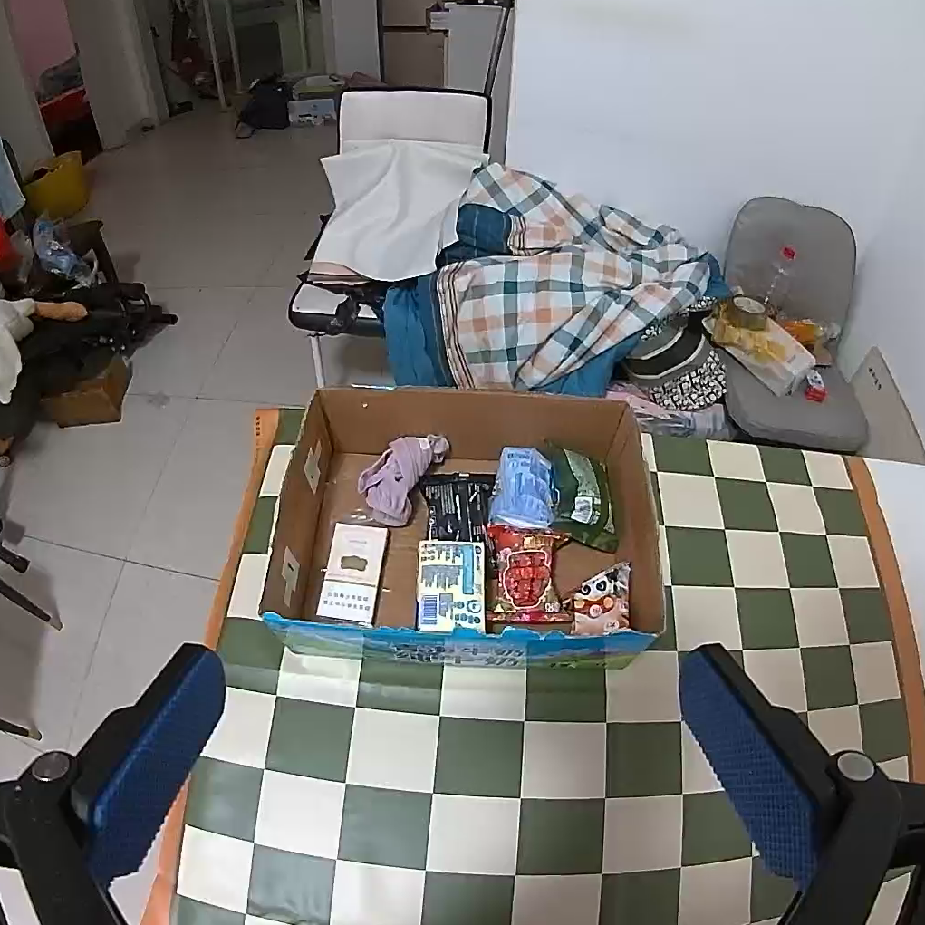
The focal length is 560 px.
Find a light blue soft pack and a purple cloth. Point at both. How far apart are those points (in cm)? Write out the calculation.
Light blue soft pack: at (525, 486), depth ~ 58.6 cm
Purple cloth: at (400, 472), depth ~ 59.5 cm
Gap in the image plane ~ 13.3 cm
Depth gap = 59.5 - 58.6 = 0.9 cm
Distance = sqrt(gap in the image plane**2 + depth gap**2) = sqrt(13.3**2 + 0.9**2) = 13.3 cm
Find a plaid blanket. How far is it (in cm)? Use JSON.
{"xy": [563, 277], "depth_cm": 112.5}
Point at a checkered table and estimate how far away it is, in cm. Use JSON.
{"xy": [491, 821], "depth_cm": 44.6}
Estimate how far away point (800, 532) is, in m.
0.616
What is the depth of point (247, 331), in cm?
190.7
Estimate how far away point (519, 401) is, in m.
0.585
